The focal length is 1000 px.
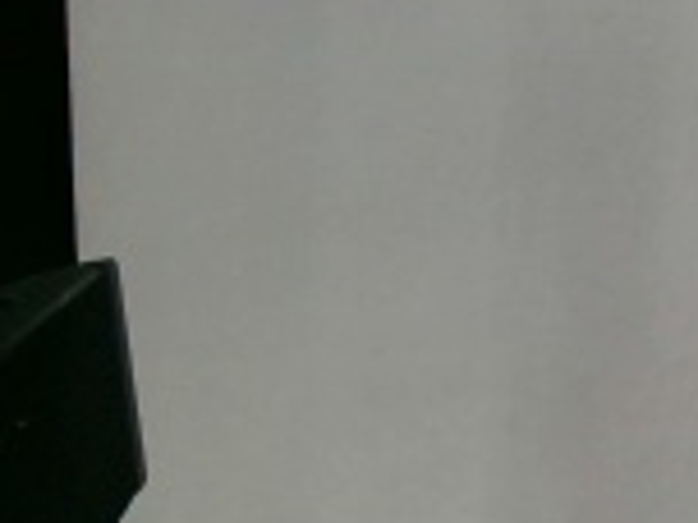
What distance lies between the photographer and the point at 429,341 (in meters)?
0.217

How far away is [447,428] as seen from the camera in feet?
0.714

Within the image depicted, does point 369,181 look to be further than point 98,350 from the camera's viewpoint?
Yes

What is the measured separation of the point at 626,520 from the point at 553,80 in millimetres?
96

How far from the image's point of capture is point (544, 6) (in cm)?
20.5

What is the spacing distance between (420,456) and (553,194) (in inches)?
2.52

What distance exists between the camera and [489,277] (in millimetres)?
213

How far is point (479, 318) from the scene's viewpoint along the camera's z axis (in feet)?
0.702

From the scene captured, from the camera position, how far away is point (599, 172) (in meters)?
0.205

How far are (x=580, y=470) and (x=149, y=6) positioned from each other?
136mm

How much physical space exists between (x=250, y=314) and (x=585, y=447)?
0.257 ft

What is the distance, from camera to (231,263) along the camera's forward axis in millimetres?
225

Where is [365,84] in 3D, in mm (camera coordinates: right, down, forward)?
(4, -38, 215)

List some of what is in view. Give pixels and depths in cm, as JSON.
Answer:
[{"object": "tabletop", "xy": [585, 259], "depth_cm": 20.8}]

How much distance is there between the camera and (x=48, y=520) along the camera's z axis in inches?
3.36

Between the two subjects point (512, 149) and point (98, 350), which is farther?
point (512, 149)

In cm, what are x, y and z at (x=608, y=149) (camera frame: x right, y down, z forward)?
(5.5, -2.4, 20.4)
